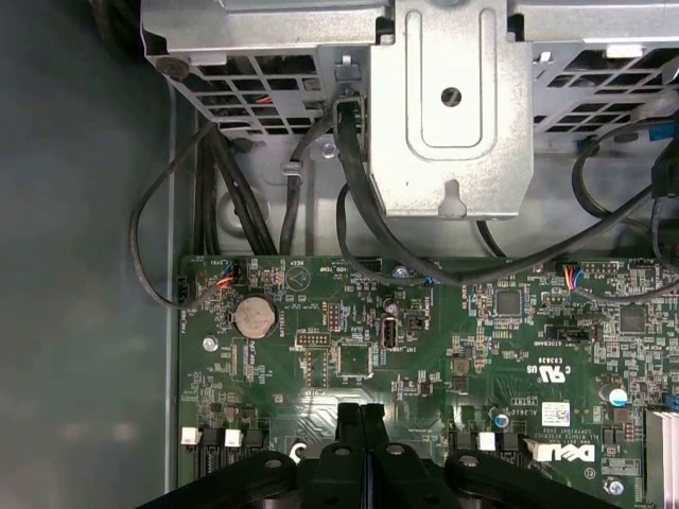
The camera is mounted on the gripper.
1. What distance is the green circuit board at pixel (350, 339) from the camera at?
20.7 centimeters.
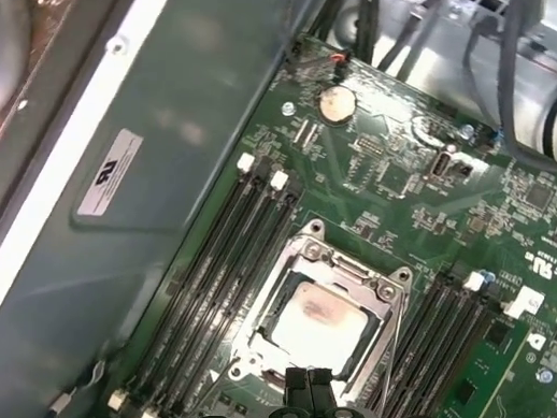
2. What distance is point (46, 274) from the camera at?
13.2 centimeters.
